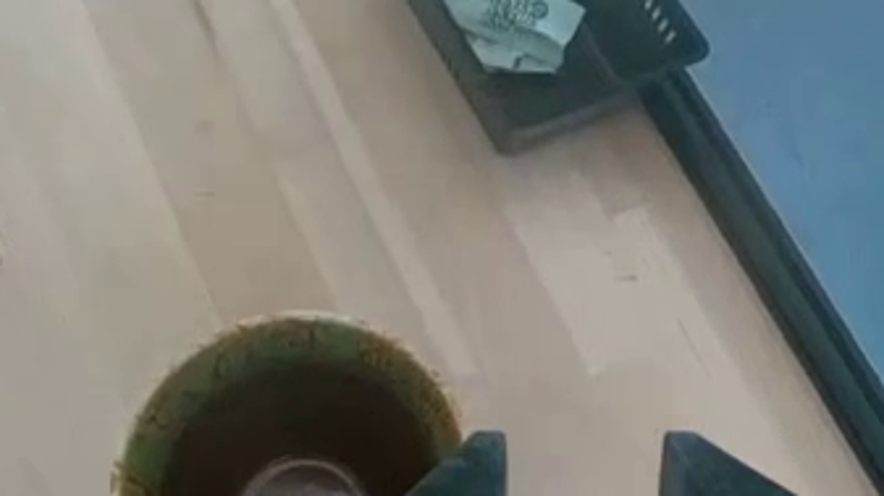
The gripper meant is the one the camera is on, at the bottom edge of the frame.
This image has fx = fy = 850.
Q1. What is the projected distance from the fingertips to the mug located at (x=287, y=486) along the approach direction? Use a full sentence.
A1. In the gripper's forward direction, the gap from the tips to the mug located at (x=287, y=486) measures 20.1 centimeters.

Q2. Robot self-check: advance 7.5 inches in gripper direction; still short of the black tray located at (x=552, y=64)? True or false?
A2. True.

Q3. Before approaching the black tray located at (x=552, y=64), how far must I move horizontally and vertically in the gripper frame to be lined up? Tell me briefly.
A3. Shift 2.4 centimeters to the right and 3.2 centimeters up.

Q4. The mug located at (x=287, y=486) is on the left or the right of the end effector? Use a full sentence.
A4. The lateral correction needed for the mug located at (x=287, y=486) is to the left.

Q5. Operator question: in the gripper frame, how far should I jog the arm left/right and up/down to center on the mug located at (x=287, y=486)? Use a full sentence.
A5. Move the gripper 9.0 centimeters to the left and 12.2 centimeters down.

